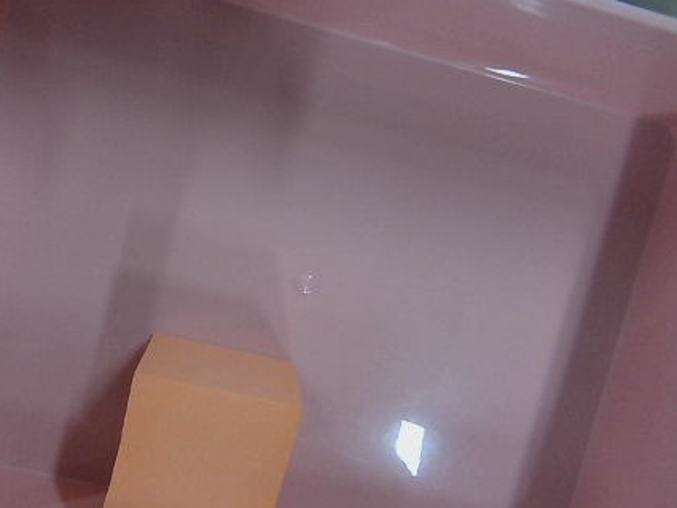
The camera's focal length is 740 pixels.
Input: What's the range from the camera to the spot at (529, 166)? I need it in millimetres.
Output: Roughly 338 mm
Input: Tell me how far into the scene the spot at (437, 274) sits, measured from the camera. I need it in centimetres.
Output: Roughly 33.8 cm
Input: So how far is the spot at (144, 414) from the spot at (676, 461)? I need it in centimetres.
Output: Roughly 20.9 cm
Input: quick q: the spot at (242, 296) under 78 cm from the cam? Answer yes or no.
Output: Yes
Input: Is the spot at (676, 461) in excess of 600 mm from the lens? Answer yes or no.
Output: No
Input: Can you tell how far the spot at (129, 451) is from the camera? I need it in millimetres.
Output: Roughly 271 mm
